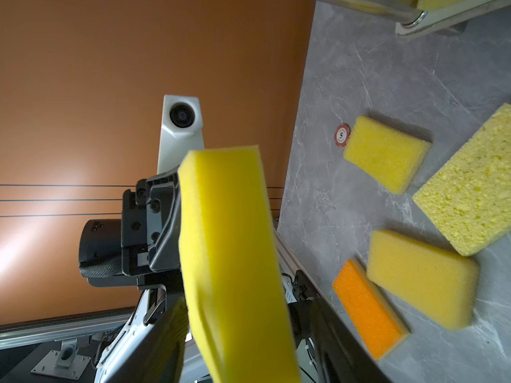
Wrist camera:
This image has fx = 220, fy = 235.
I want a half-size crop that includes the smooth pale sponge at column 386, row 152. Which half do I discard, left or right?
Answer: left
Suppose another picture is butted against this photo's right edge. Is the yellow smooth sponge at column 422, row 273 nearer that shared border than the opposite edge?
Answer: yes
